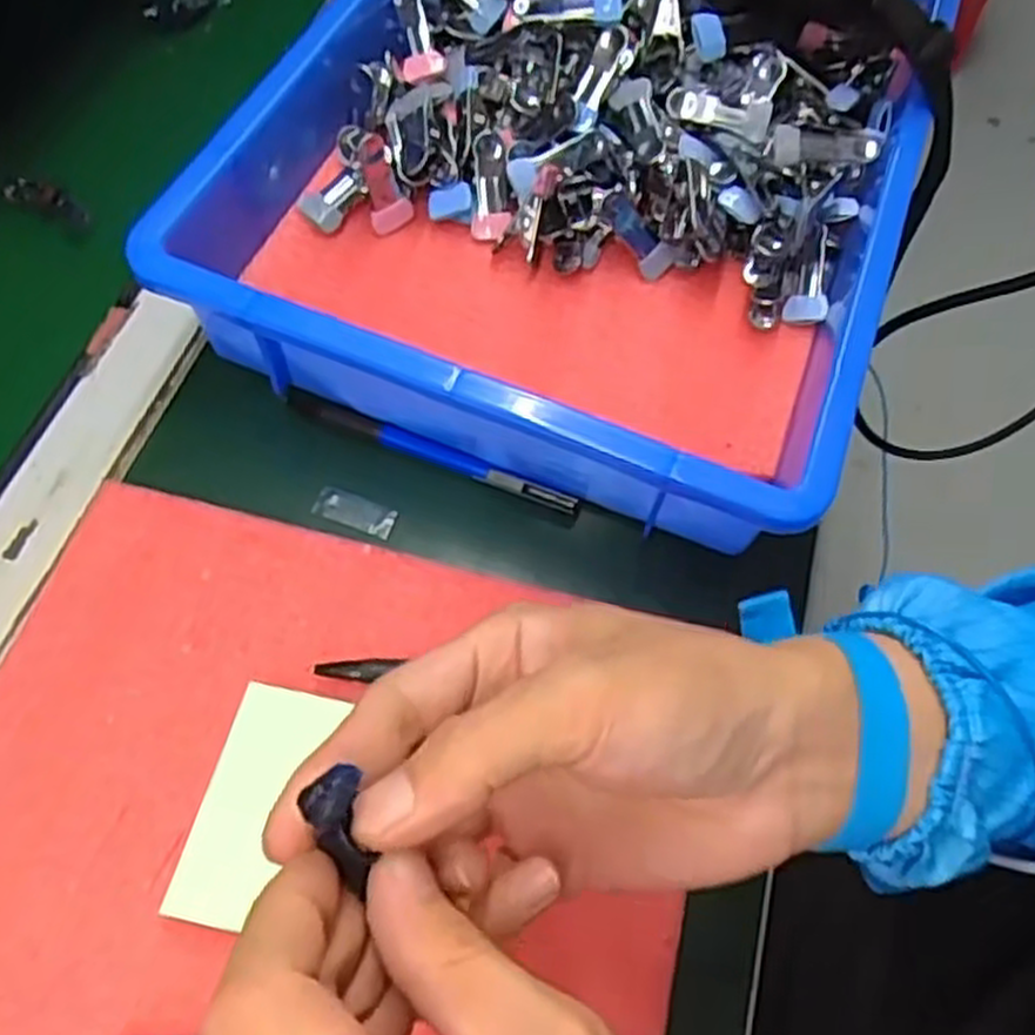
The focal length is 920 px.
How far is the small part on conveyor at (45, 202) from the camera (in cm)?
46.4
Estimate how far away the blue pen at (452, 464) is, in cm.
41.2
